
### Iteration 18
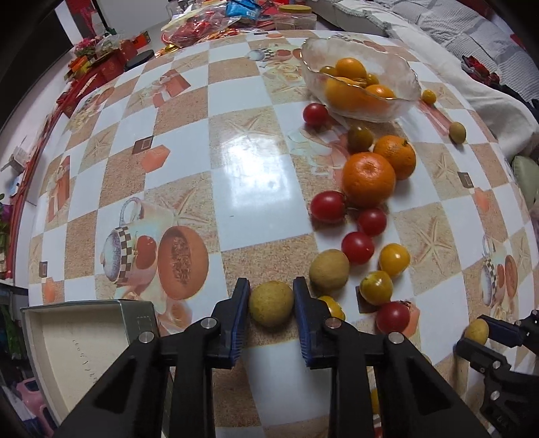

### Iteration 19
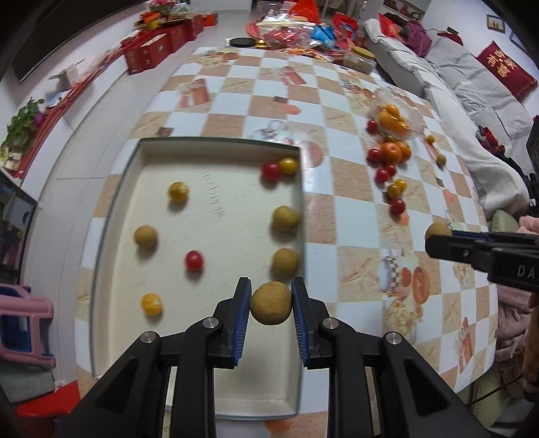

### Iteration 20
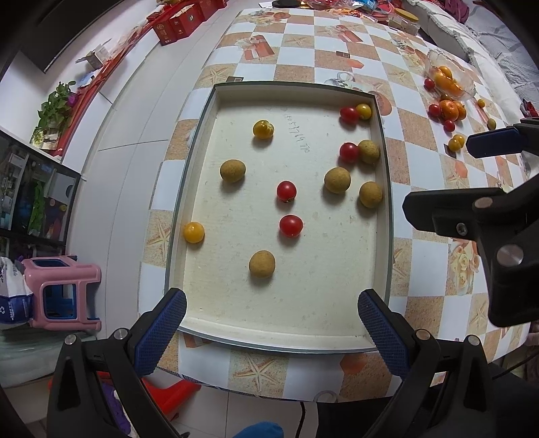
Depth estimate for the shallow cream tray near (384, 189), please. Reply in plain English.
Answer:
18.7 centimetres from the camera.
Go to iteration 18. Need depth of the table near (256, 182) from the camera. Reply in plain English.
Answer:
15.0 centimetres.
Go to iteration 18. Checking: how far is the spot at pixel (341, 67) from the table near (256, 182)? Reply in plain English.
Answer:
Approximately 16.3 centimetres.
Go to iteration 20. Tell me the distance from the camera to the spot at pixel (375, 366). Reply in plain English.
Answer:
17.7 centimetres, roughly.
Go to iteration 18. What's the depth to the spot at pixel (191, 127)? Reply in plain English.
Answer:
I'd say 17.2 centimetres.
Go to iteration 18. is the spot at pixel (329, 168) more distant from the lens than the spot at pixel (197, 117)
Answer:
no
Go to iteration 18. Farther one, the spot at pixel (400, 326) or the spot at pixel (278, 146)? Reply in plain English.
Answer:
That's the spot at pixel (278, 146).
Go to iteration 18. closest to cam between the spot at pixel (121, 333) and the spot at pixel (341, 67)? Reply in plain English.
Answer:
The spot at pixel (121, 333) is nearer.
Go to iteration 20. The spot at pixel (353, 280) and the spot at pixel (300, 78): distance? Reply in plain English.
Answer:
Roughly 28.8 centimetres in a straight line.
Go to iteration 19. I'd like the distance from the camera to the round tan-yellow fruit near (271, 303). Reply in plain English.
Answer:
The camera is 10.5 centimetres from the round tan-yellow fruit near (271, 303).
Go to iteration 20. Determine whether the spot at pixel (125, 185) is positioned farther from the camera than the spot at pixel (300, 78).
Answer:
yes
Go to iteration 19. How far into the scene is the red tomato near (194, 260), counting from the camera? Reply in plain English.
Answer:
It's 18.5 centimetres away.
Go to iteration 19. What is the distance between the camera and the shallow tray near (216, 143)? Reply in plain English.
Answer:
Its depth is about 22.9 centimetres.
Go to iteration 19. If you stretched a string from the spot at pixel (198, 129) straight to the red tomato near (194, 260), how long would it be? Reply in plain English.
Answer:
approx 20.1 centimetres
